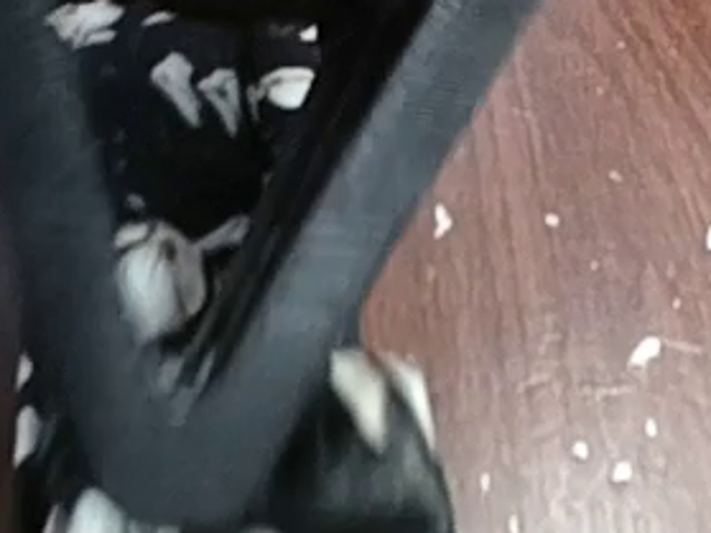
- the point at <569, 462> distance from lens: 122 mm
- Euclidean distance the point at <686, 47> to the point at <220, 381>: 153 mm
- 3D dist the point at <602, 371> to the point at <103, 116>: 93 mm
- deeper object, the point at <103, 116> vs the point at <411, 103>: the point at <103, 116>
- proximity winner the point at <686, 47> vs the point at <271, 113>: the point at <271, 113>
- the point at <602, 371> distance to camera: 133 mm
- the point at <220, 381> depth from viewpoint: 84 mm
